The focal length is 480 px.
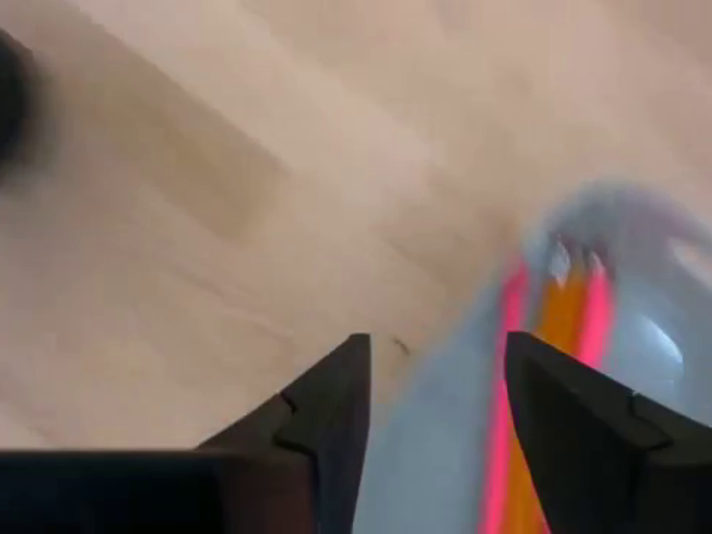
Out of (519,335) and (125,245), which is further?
(125,245)

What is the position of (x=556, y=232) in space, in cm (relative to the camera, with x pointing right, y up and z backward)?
(8.8, 1.5, -20.4)

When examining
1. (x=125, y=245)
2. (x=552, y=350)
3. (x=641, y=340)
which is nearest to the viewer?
(x=552, y=350)

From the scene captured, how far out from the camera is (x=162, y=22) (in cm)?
23.2

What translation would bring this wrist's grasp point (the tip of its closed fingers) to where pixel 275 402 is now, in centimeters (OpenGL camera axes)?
(-3.0, -0.1, 3.6)

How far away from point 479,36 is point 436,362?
0.146 metres

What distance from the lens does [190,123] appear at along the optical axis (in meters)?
0.232

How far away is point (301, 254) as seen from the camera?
226mm

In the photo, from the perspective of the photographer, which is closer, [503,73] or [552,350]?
[552,350]

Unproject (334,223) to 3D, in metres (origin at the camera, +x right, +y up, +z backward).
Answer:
(-0.009, 0.020, -0.223)

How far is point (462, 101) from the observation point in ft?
0.686

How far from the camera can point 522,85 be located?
0.204m

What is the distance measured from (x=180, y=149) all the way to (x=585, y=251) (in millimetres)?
192

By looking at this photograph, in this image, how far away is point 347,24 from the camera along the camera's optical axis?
216mm

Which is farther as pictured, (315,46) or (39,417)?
(39,417)

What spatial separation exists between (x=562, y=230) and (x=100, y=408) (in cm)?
24.0

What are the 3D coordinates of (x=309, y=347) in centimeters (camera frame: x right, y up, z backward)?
(-2.1, -3.8, -22.8)

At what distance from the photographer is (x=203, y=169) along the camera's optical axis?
0.762 ft

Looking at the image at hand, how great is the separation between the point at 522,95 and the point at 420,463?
0.173m

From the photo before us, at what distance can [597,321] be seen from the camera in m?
0.199

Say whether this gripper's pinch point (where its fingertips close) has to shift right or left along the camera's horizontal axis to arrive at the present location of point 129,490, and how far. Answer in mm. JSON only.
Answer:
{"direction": "left", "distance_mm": 35}

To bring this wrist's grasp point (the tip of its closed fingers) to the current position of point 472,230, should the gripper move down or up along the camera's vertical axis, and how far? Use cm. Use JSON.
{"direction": "up", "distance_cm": 3.5}

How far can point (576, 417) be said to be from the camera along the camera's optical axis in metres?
0.070

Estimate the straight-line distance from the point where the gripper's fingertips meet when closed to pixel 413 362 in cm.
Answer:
11.5

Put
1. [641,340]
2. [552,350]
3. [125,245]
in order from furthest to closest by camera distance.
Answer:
[125,245] → [641,340] → [552,350]

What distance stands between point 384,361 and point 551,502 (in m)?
0.143

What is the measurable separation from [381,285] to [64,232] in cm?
16.0
